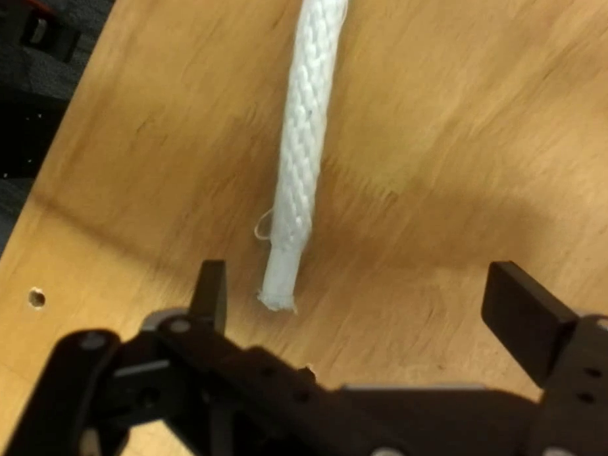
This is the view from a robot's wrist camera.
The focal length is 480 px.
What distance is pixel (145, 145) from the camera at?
20.8 cm from the camera.
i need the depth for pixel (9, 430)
Roughly 23.9 cm from the viewpoint.
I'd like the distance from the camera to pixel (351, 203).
About 20.5 cm from the camera.
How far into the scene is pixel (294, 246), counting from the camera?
Roughly 19.7 cm.
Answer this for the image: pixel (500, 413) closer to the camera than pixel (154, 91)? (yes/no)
Yes.
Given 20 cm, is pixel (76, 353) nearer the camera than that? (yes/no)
Yes.
